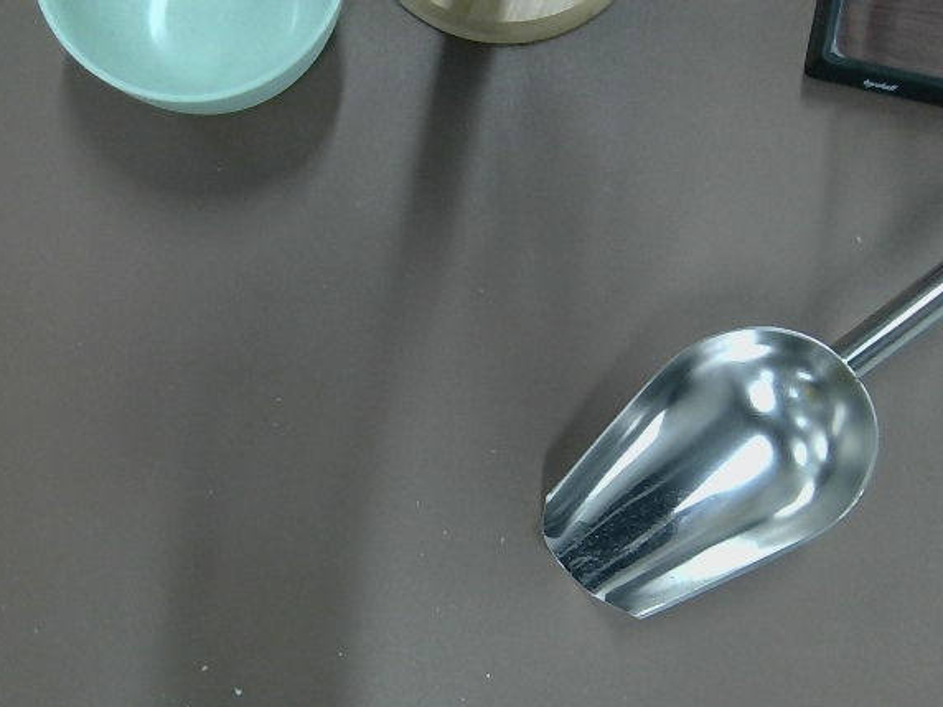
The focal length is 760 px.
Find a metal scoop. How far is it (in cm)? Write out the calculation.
Pixel: (742, 452)
Edge pixels: (712, 337), (809, 537)
Apparent size = √((809 - 712)² + (537 - 337)²) = 222 px
Actual size ≈ 9.9 cm
Depth = focal length × actual size / apparent size = 760 × 9.9 / 222 = 33.9 cm
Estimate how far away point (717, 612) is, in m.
0.360
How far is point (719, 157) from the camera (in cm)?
37.0
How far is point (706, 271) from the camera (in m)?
0.367
